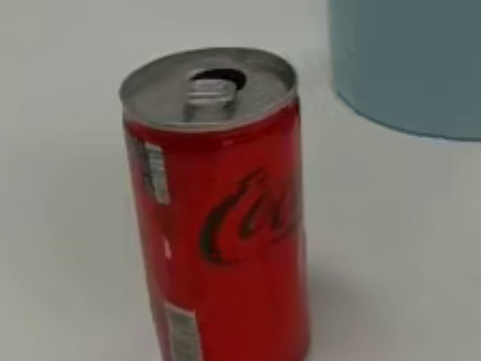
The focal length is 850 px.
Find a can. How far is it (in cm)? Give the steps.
Location: (220, 222)
Edges: (140, 232), (302, 216)
Apparent size = √((302 - 140)² + (232 - 216)²) = 163 px
Real size ≈ 4.9 cm
Depth = focal length × real size / apparent size = 850 × 4.9 / 163 = 25.6 cm
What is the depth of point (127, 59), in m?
0.53
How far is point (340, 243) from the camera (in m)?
0.34
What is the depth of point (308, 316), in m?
0.28
